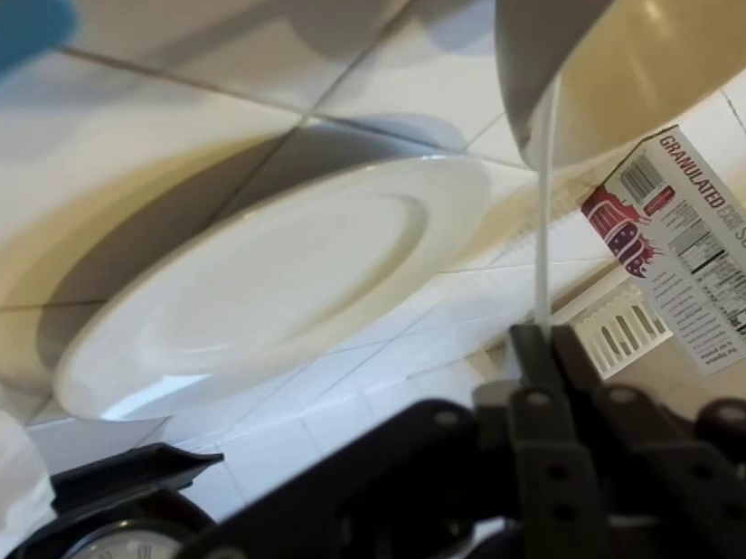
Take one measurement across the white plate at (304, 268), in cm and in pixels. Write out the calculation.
Actual size ≈ 20.0 cm
Edge pixels: (56, 395), (487, 180)
Size in the image = √((487 − 56)² + (395 − 180)²) = 482 px
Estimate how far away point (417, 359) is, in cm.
79.1
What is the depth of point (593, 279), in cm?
97.6
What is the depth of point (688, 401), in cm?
133.6
